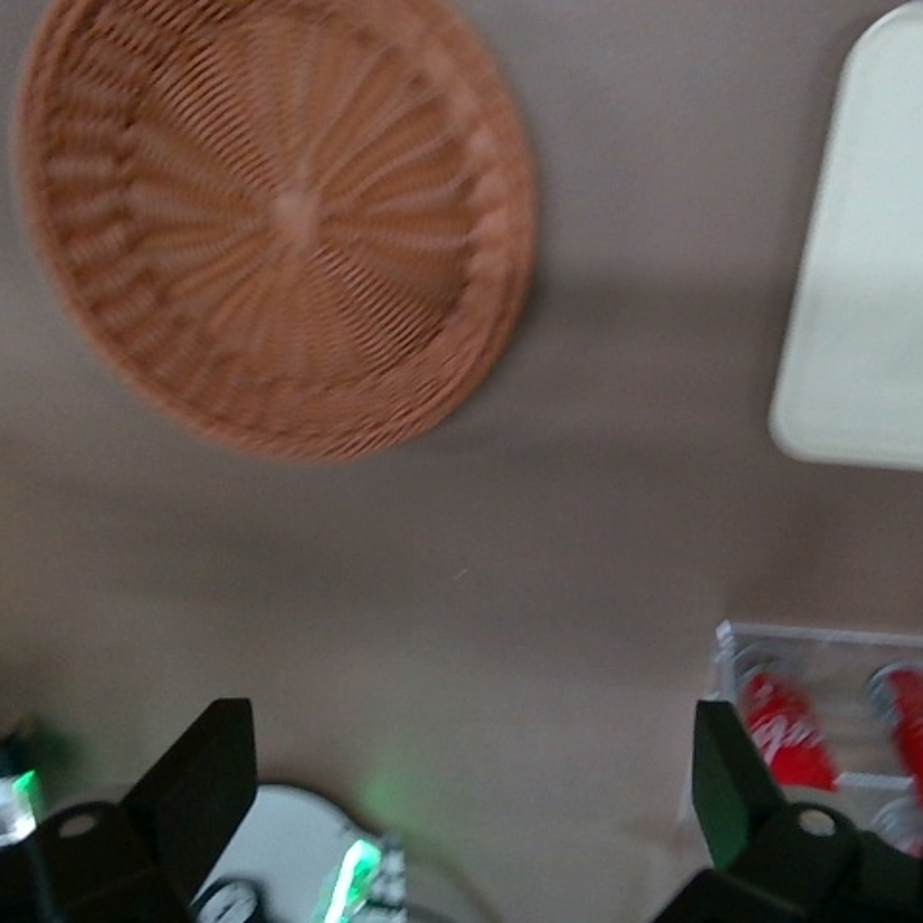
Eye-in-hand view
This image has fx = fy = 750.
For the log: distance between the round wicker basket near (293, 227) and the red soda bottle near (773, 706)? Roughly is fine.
~0.45m
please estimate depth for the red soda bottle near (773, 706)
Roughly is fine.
~0.52m
